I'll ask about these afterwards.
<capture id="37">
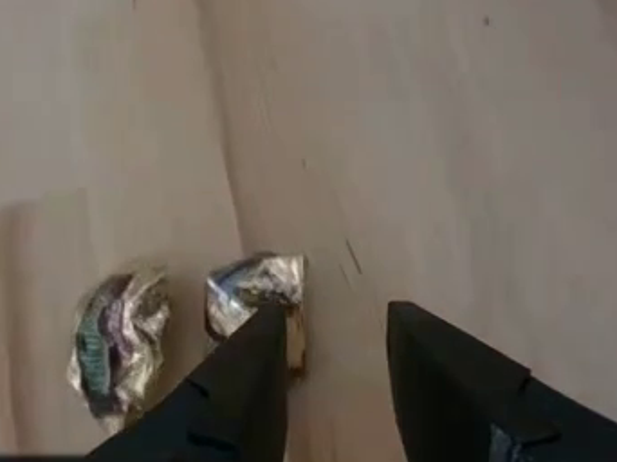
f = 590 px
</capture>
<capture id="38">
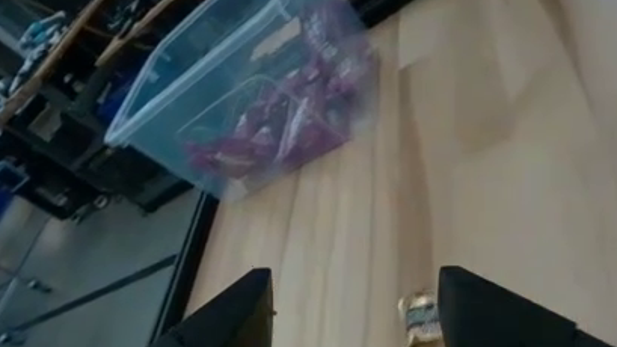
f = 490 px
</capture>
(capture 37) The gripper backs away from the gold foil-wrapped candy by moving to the right.
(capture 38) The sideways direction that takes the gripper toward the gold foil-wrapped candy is right.
